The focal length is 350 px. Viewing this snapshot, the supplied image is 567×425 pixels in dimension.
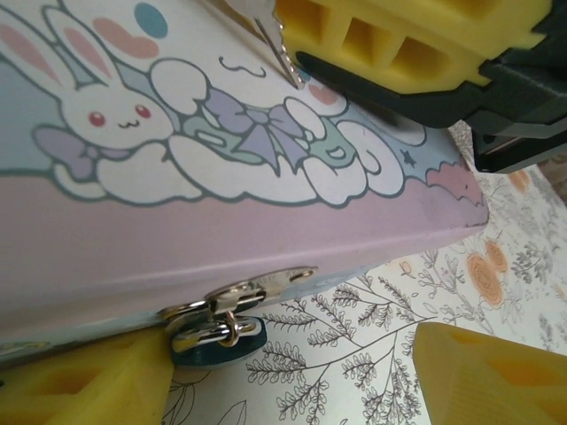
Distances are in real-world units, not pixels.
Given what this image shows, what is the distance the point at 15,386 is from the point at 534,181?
54.1cm

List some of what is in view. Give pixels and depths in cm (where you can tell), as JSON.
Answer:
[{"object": "cartoon-print tin", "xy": [266, 221], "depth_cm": 5.4}, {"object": "key", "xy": [283, 53], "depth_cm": 7.1}, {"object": "tiny dark blue padlock", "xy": [219, 348]}]

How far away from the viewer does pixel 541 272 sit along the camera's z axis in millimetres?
316

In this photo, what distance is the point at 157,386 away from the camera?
0.085 meters

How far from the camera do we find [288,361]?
128 mm

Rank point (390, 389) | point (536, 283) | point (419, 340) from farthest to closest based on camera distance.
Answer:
point (536, 283) → point (390, 389) → point (419, 340)

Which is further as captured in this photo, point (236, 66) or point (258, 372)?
point (258, 372)

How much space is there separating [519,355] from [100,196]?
0.084 meters

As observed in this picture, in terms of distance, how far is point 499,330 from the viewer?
0.225 m

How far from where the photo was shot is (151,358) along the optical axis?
0.081 meters

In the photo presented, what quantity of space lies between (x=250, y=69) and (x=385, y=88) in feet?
0.097

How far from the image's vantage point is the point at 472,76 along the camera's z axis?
62mm

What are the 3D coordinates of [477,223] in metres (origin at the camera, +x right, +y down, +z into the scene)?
(0.053, 0.003, 0.096)

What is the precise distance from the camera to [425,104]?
7.3cm

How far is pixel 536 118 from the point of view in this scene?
0.215 ft

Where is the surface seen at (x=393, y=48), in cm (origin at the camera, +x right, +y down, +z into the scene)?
(2.0, -3.1, 6.4)

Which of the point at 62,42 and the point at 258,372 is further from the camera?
the point at 258,372

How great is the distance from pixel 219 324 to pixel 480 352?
5.9 cm
